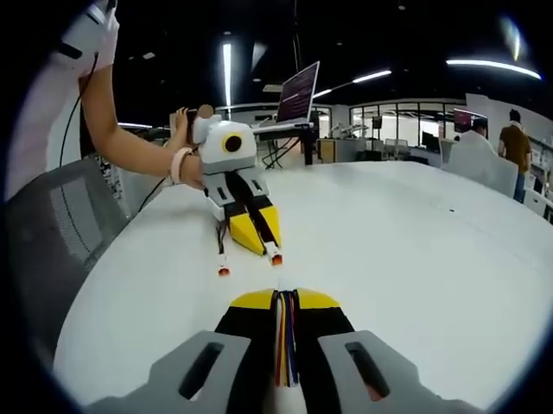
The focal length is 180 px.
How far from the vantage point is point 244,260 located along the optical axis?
179mm

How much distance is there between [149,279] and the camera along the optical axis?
142 millimetres

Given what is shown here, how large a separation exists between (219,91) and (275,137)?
494.0cm

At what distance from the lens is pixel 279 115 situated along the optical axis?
78.6 centimetres

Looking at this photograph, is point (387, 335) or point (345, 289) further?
point (345, 289)

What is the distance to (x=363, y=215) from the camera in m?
0.258

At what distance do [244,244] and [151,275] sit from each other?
11.3 centimetres

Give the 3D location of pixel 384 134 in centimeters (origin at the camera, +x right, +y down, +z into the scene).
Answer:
(298.4, -221.4, 447.9)

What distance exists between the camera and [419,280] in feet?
0.406

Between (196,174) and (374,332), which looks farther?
(196,174)

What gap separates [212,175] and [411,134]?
546.3cm

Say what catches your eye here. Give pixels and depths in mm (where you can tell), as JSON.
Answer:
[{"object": "multicoloured cable", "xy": [285, 345]}, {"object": "grey chair", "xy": [60, 241]}, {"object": "stand", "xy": [308, 147], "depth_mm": 738}]

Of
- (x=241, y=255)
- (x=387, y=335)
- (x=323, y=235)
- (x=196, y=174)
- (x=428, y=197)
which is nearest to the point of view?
(x=387, y=335)

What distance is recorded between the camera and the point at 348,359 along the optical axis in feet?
0.147

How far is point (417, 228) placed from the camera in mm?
208

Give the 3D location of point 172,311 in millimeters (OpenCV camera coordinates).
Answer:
(-90, 83, 111)

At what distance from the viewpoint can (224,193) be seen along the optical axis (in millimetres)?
217

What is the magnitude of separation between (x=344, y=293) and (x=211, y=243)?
0.525 feet
